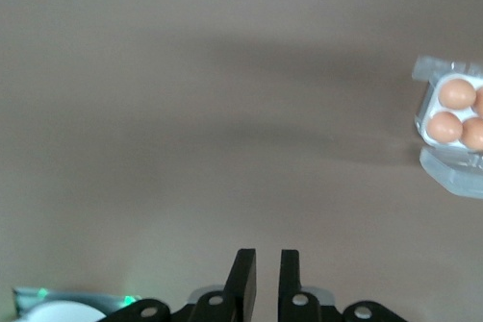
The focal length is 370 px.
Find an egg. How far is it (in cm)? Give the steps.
Position in the image: (444, 127)
Opposite edges: (433, 116), (456, 139)
Span in the image = √((456 - 433)² + (139 - 116)²) = 33 px
Real span ≈ 4.2 cm
Depth = focal length × real span / span in the image = 370 × 4.2 / 33 = 47.1 cm
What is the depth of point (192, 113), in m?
0.49
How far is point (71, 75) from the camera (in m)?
0.46
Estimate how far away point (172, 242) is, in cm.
57.7
